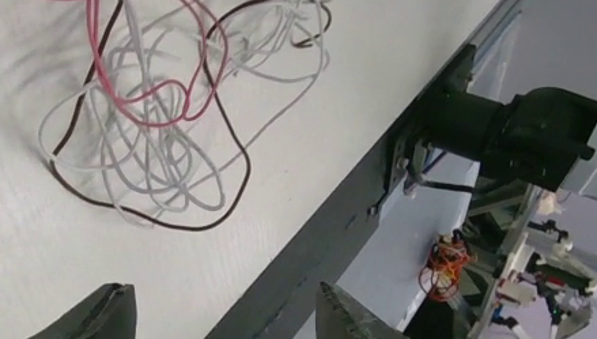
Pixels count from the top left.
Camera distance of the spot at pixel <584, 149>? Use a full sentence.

The camera is separated from the spot at pixel <584, 149> by 55.0 centimetres.

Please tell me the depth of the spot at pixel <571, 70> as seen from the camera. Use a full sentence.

The picture puts the spot at pixel <571, 70> at a depth of 87.3 centimetres.

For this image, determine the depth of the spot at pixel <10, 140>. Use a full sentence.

The range from the camera to the spot at pixel <10, 140> is 19.3 centimetres.

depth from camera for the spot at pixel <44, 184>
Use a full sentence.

The camera is separated from the spot at pixel <44, 184> by 21.2 centimetres.

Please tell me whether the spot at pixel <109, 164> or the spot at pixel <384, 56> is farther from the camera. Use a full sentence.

Between the spot at pixel <109, 164> and the spot at pixel <384, 56>, the greater distance from the camera belongs to the spot at pixel <384, 56>.

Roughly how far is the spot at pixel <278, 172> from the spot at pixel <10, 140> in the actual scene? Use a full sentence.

In the real scene, the spot at pixel <278, 172> and the spot at pixel <10, 140> are separated by 20.6 centimetres, point to point.

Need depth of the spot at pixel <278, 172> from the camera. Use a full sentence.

The distance from the camera to the spot at pixel <278, 172> is 38.0 centimetres.

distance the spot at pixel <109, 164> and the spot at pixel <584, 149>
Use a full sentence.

The spot at pixel <109, 164> and the spot at pixel <584, 149> sit about 45.1 centimetres from each other.

